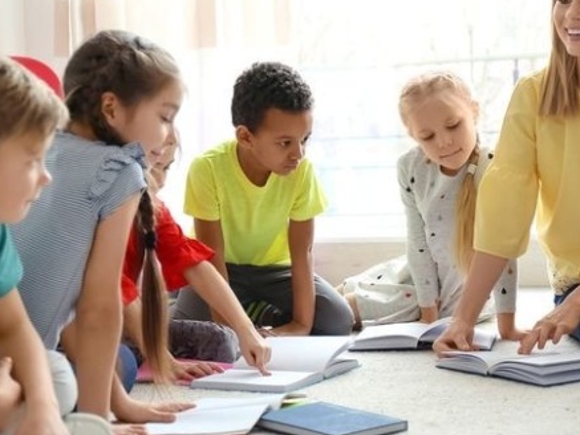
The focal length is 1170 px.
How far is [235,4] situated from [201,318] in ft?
4.14

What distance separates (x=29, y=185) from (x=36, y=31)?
2487 mm

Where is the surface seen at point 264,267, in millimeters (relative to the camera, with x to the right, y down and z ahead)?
(-57, 113, 2651)

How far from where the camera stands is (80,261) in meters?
1.58

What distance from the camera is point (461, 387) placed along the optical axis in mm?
1919

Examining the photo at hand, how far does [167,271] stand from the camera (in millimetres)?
1998

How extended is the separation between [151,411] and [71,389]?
0.24 metres

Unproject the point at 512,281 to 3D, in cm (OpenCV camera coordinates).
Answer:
(46, 13, 239)

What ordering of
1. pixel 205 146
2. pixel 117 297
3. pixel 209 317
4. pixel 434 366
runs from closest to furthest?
pixel 117 297, pixel 434 366, pixel 209 317, pixel 205 146

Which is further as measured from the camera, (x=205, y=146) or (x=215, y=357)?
(x=205, y=146)

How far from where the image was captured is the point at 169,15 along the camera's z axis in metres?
3.50

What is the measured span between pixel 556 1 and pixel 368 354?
77cm

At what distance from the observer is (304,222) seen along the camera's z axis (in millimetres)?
2538

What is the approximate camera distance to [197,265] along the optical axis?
77.5 inches

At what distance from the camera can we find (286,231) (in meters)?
2.64

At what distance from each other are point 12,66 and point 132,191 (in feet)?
1.01

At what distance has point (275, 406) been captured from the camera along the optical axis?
168cm

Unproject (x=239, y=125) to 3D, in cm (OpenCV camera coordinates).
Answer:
(-10, -19, 243)

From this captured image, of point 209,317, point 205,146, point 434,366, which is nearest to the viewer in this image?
point 434,366

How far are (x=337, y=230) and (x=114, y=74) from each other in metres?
2.07

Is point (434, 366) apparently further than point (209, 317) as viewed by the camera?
No

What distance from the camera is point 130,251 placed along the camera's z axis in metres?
2.01

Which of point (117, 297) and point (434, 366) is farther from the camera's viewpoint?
point (434, 366)
